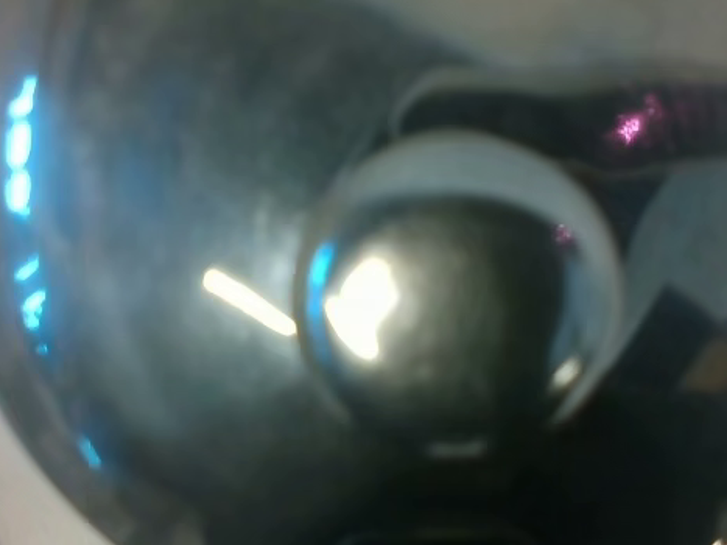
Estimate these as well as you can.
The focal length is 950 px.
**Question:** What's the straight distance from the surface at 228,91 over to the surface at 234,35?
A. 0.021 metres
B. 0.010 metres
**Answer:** B

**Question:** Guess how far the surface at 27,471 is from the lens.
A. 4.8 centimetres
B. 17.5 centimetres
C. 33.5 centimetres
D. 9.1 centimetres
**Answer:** B

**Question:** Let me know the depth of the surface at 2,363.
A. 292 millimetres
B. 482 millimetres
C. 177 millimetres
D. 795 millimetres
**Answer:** C

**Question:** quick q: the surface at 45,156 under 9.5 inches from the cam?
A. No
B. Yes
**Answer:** B

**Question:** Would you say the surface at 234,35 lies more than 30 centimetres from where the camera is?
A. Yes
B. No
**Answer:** B

